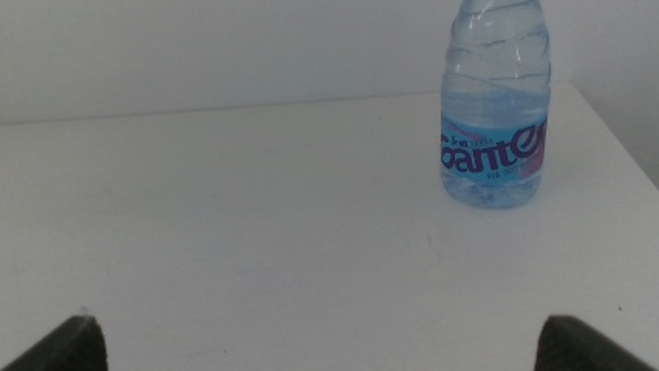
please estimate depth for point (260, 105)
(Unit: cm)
63.6 centimeters
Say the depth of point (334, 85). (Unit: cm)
62.8 centimeters
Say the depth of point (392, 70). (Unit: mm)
620 millimeters
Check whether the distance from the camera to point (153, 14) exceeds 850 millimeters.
no
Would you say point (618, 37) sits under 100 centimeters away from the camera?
yes
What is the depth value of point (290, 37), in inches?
23.7 inches
